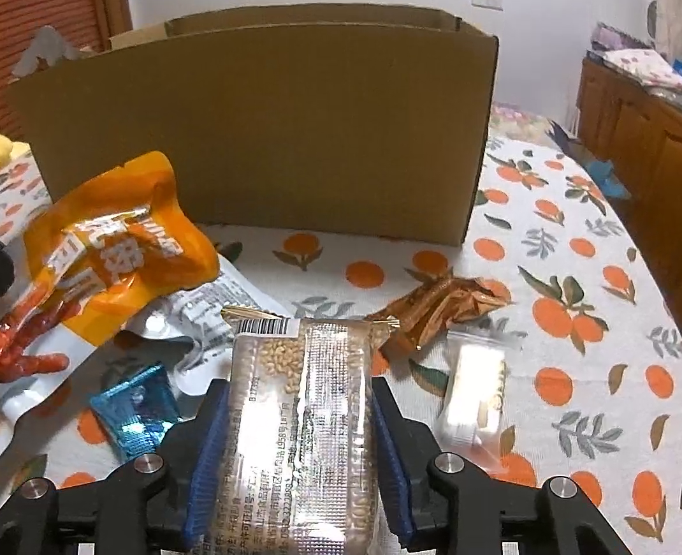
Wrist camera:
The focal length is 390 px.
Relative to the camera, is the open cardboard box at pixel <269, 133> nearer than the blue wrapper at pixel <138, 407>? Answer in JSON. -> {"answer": false}
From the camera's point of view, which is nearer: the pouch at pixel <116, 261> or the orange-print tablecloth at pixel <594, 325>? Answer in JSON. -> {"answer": "pouch"}
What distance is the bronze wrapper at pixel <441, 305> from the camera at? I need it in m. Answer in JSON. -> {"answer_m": 0.165}
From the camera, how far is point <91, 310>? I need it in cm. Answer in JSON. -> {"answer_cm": 13.1}
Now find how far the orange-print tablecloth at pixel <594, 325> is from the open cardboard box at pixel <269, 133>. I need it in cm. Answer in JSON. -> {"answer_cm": 20.1}
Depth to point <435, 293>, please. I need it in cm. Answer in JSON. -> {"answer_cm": 16.9}
